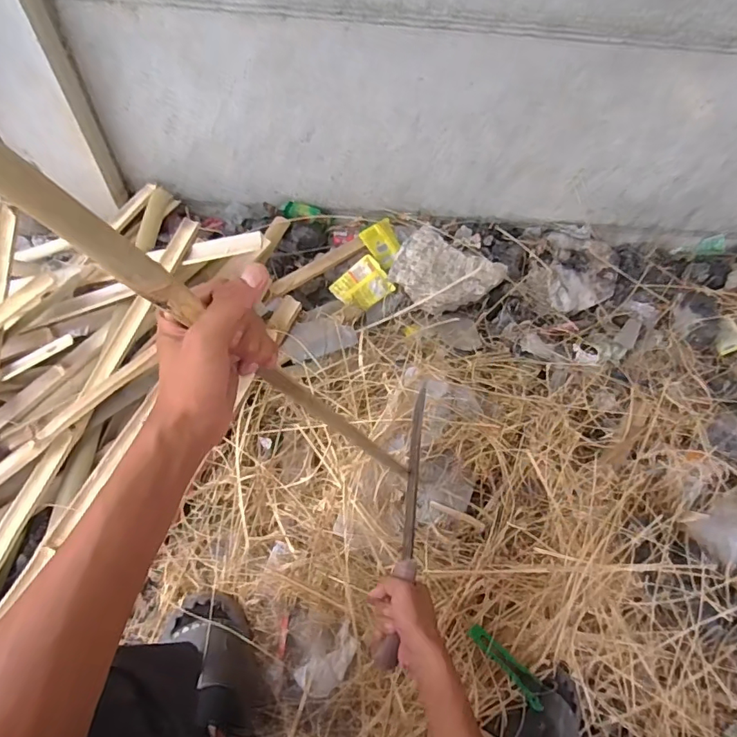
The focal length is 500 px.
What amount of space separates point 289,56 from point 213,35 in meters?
0.133

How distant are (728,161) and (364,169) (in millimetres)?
755

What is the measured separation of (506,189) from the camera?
1.158m

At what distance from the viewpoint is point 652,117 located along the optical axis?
100.0 centimetres

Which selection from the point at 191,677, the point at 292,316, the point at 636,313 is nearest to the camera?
the point at 191,677

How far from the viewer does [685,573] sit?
751 millimetres

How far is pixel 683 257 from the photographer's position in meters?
1.230

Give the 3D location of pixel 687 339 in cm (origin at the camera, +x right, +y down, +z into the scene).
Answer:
(70.2, -5.4, 109.8)

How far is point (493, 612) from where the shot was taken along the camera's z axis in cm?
71.7

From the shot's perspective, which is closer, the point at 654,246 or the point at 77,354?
the point at 77,354

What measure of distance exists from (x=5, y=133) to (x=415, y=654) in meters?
1.156

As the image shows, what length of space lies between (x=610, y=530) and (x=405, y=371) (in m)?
0.434

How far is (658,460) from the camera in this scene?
88.7cm

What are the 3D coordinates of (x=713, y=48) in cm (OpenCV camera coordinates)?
(59.2, -53.7, 90.7)

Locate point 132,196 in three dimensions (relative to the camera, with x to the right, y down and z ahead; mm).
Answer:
(-525, -371, 1164)

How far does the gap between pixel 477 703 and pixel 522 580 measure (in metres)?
0.186

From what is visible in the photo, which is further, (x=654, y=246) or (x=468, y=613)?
(x=654, y=246)

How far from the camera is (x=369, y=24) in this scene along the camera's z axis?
91.1 cm

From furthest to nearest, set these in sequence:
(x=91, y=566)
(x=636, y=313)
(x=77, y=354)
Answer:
(x=636, y=313) → (x=77, y=354) → (x=91, y=566)

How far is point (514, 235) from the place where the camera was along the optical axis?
47.98 inches

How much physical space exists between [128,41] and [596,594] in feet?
3.997

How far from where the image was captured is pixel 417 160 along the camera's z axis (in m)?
1.106

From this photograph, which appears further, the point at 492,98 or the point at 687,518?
the point at 492,98
